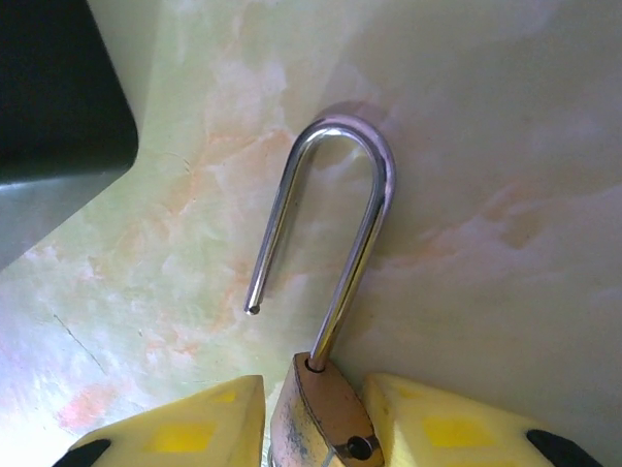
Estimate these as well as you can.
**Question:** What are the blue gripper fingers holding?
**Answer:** The fingers are yellow, and they're around a padlock.

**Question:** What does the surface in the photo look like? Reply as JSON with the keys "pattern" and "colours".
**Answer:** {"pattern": "marbled", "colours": ["pale green", "cream", "pinkish orange"]}

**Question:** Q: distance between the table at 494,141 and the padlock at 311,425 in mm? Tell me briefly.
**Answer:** About 63 mm.

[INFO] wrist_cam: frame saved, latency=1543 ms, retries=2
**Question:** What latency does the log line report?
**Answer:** The log line reports a latency of 1543 ms.

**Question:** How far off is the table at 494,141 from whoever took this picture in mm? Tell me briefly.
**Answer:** About 64 mm from the camera.

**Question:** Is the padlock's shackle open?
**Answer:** Yes, it's open.

